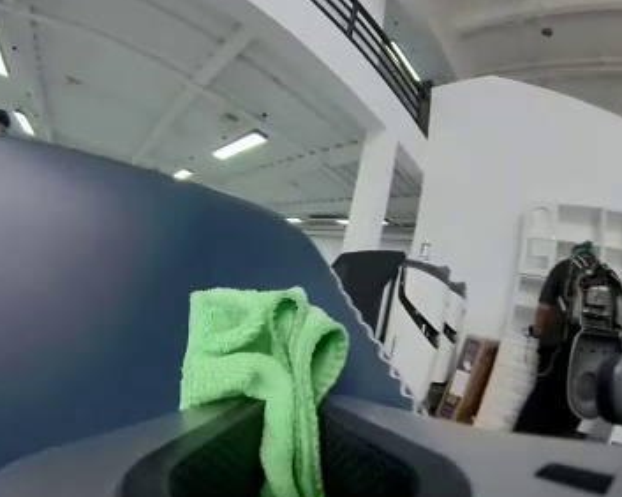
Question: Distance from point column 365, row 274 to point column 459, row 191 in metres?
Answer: 2.44

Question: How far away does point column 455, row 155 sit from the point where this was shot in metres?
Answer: 2.91

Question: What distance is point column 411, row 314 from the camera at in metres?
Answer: 1.52

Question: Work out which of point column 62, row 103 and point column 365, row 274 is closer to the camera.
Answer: point column 365, row 274

